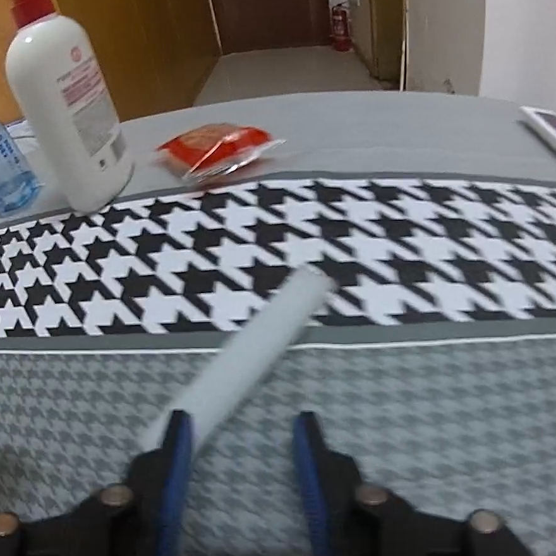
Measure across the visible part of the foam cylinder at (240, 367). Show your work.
Physical span ~ 2.1 cm
Endpoints: (219, 349), (259, 383)
Span in pixels = sqrt((259 - 219)**2 + (383 - 349)**2) = 52 px
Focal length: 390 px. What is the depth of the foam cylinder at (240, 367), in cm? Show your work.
Depth = focal length * physical span / span in pixels = 390 * 2.1 / 52 = 15.8 cm
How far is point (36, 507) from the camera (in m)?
0.138
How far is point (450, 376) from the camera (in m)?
0.143
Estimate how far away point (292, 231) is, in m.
0.211
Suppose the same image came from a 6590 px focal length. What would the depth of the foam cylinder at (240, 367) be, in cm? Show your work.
Depth = focal length * physical span / span in pixels = 6590 * 2.1 / 52 = 266.1 cm
